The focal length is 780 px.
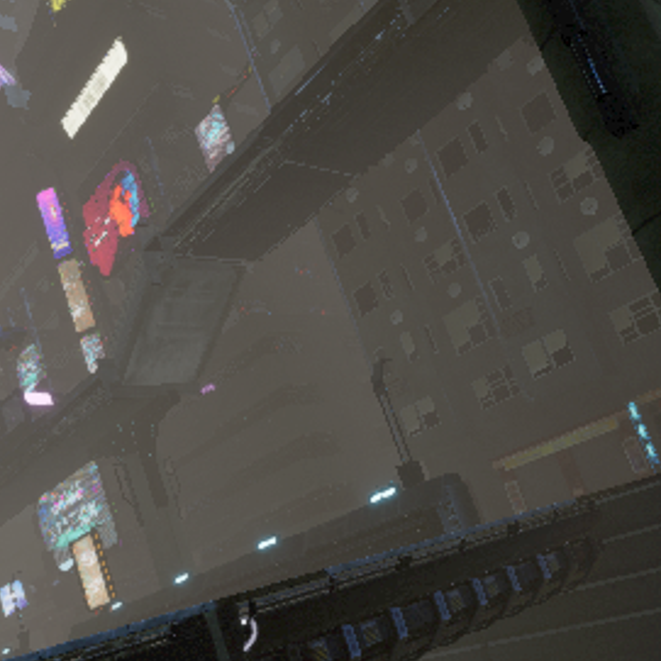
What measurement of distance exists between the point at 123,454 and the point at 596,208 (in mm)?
23360

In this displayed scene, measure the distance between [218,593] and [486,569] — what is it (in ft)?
51.4

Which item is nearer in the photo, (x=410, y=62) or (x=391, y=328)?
(x=410, y=62)

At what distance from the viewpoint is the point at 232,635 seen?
35.4ft

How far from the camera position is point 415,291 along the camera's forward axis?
36.8 metres

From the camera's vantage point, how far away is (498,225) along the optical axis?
33.5m

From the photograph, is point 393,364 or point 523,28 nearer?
point 523,28

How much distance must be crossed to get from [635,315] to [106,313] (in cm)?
3042

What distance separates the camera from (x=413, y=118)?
97.7ft

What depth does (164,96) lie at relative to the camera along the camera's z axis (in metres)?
48.1

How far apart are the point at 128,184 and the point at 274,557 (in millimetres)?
27626

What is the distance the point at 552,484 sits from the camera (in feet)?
108

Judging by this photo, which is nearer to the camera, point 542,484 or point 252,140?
point 252,140

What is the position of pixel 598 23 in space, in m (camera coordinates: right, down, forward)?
(2.02, -2.32, 7.33)

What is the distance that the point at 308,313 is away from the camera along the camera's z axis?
49.4 metres

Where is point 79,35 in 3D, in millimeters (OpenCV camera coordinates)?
(-16750, -18957, 53501)

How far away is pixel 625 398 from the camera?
31627 millimetres

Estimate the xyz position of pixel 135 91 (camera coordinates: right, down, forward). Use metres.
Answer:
(-12.54, -14.65, 51.27)

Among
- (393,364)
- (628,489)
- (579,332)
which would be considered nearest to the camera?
(628,489)

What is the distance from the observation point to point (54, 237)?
186 ft

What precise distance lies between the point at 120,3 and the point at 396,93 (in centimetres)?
3141

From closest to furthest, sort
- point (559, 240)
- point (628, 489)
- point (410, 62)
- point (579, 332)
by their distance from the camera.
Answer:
point (628, 489), point (410, 62), point (579, 332), point (559, 240)

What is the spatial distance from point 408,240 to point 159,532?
1782 centimetres
